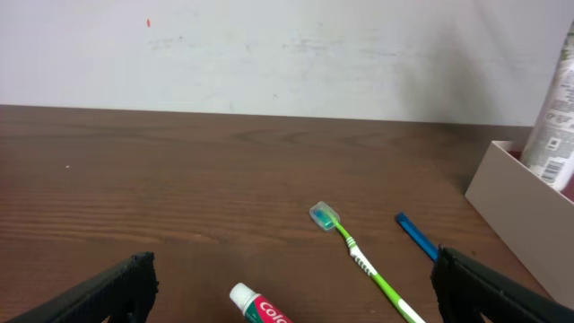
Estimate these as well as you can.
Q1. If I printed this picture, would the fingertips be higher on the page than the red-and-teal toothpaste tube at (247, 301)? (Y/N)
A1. Y

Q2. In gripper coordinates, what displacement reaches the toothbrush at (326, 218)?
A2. Right 44 millimetres; down 140 millimetres; forward 211 millimetres

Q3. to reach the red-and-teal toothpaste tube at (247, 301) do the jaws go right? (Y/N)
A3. N

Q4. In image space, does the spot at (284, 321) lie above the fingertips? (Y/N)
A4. N

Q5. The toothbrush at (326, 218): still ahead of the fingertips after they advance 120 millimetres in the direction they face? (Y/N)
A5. Y

